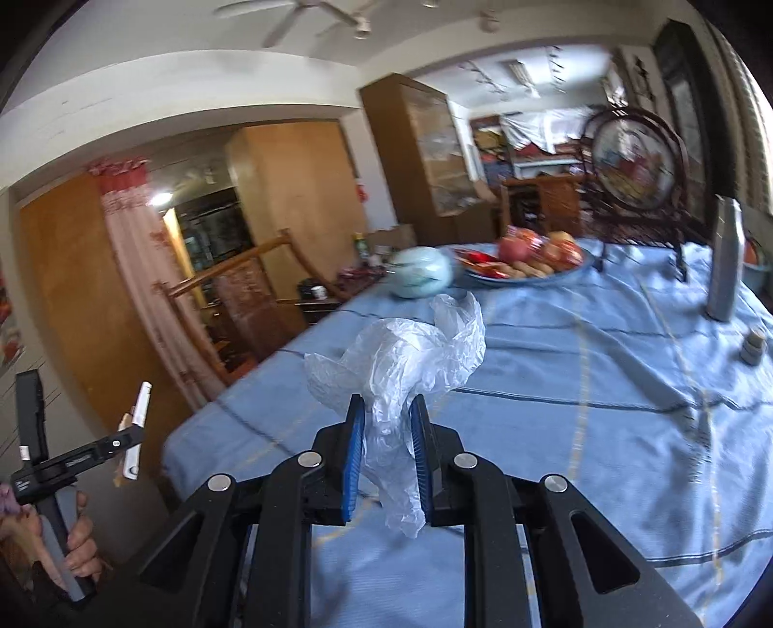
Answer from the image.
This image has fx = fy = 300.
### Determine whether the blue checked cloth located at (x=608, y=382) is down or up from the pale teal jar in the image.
Down.

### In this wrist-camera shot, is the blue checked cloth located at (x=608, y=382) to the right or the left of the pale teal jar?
Right.

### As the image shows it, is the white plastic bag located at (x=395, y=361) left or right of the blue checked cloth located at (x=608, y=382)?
Left.

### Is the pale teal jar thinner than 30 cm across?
Yes.

